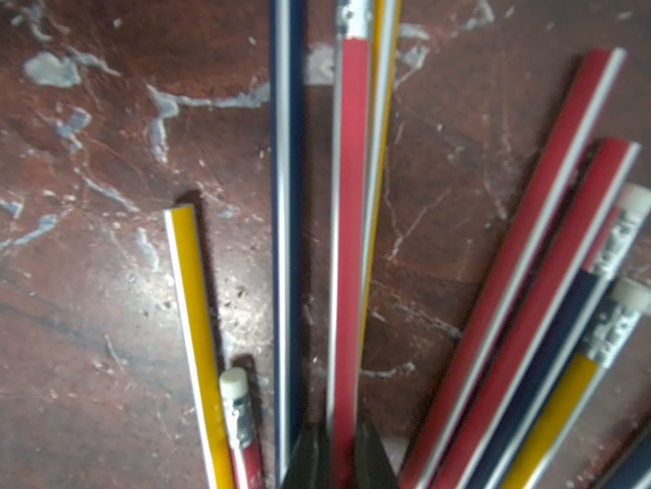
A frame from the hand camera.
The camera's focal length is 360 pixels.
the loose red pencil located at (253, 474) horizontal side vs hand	Left
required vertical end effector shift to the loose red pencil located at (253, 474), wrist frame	Down by 0.5 inches
